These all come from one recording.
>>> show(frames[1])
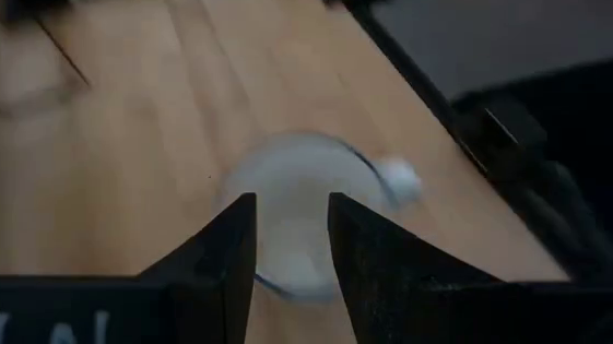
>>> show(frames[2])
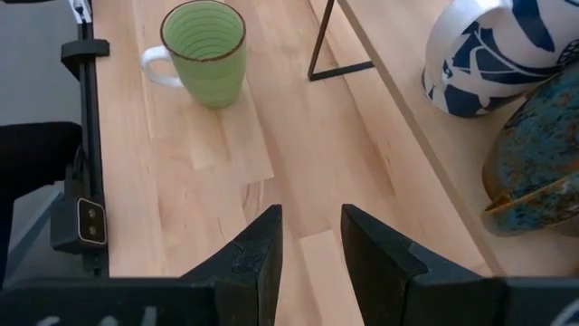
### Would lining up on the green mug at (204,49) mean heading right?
No

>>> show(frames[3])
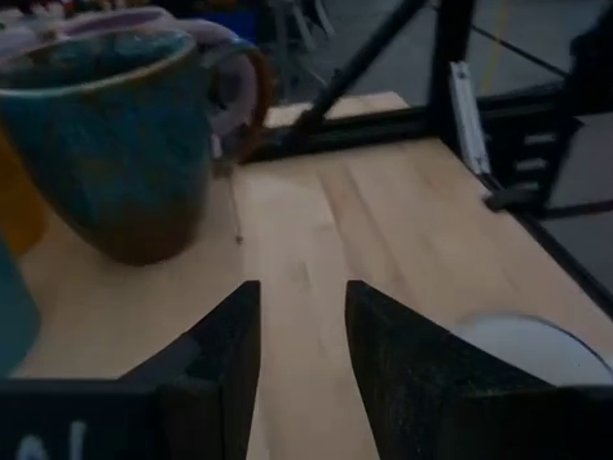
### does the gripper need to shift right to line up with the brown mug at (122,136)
No

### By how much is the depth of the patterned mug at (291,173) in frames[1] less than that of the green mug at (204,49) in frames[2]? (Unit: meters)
0.161 m

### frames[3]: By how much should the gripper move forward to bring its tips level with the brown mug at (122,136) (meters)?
Around 0.095 m

